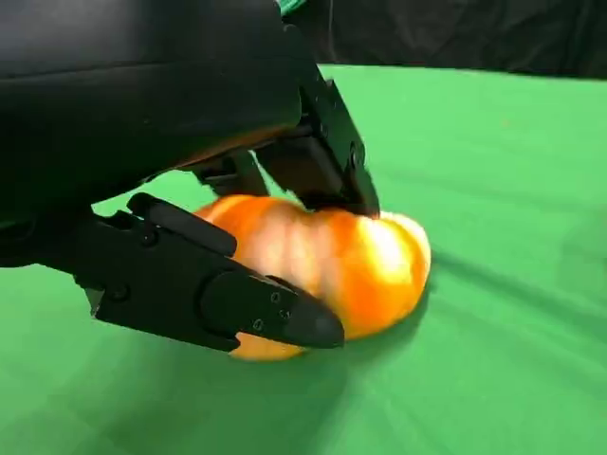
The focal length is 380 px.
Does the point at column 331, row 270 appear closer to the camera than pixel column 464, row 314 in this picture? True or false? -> True
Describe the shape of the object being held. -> It is rounded and bulging, with shallow grooves like a small pumpkin.
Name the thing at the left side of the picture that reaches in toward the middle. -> A black robot gripper
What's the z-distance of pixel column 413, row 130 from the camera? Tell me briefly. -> 12 inches or so.
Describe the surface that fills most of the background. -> It is a bright green surface that looks like cloth, with some soft creases.
